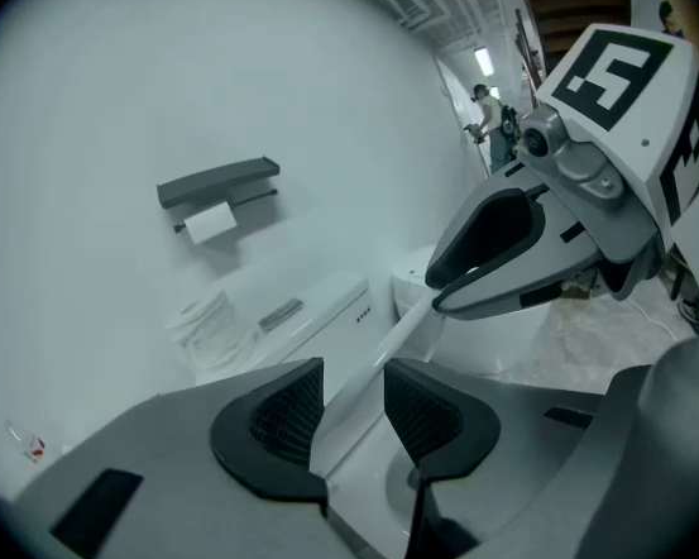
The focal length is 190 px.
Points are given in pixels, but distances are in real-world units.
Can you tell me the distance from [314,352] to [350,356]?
0.280ft

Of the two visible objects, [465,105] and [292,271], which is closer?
[292,271]

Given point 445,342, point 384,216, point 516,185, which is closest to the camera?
point 516,185

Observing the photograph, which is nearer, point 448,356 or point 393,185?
point 448,356

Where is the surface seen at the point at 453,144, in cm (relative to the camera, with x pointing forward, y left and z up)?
(149.7, -103.4, 133.0)

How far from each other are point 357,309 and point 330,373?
0.431 ft

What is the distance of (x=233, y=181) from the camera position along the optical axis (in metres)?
0.359

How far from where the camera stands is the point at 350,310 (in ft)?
1.180

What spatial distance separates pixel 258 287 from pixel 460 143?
8.159ft

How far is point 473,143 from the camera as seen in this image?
2.071 meters

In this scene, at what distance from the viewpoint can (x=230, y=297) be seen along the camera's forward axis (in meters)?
0.464

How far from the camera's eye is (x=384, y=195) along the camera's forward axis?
832 millimetres

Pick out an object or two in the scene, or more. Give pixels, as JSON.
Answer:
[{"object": "toilet lid", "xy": [397, 334]}]

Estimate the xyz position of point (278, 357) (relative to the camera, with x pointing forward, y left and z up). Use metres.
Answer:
(0.273, 0.107, -0.119)

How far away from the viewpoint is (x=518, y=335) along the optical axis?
550mm

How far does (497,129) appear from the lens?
1422 millimetres

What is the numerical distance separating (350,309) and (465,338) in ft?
1.835

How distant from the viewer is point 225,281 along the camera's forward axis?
0.452 meters
